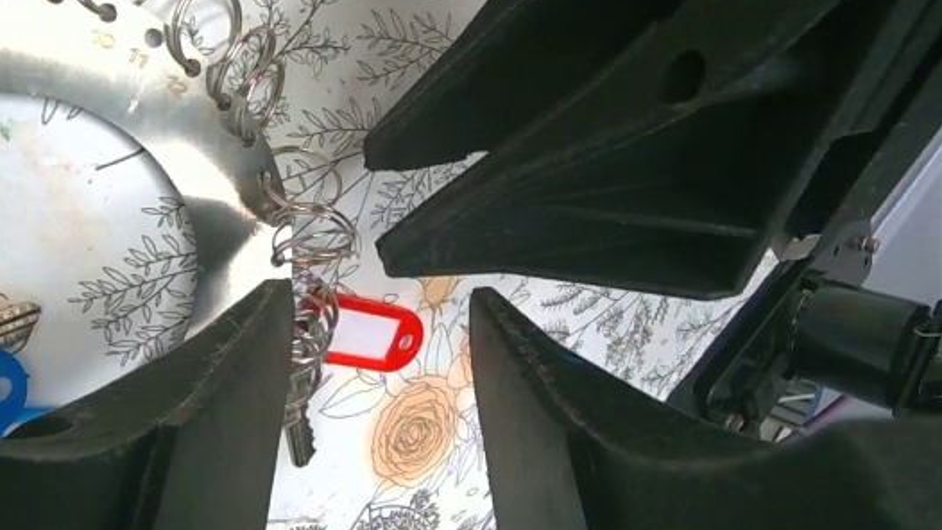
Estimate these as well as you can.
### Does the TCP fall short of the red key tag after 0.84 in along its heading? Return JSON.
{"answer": true}

